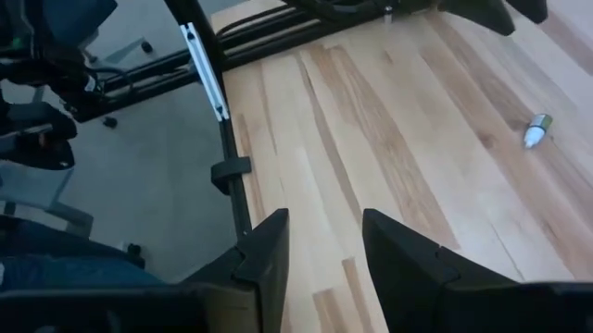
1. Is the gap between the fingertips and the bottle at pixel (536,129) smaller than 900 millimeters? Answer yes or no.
yes
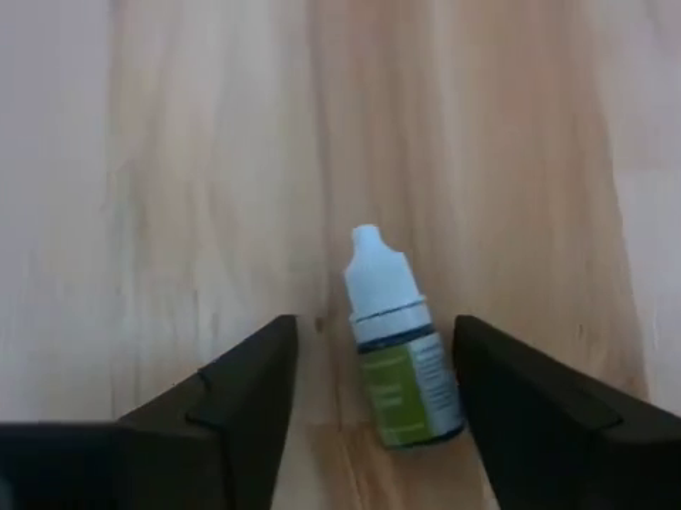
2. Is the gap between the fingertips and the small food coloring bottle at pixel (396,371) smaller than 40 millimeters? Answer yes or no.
yes
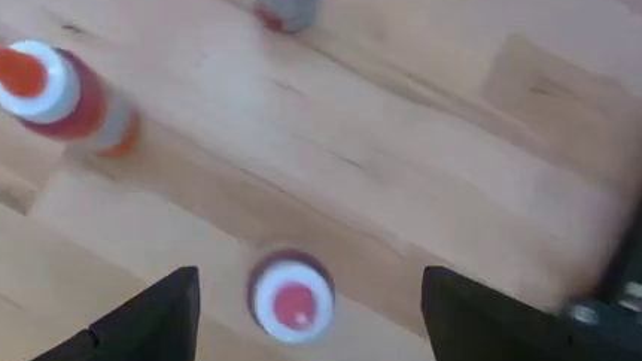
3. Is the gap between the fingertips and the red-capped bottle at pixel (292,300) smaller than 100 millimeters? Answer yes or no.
yes
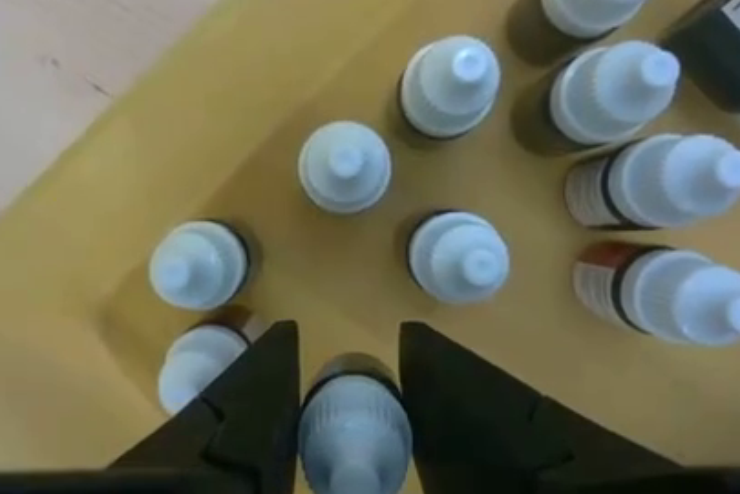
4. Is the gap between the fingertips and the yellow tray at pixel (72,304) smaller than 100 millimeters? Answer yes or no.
yes
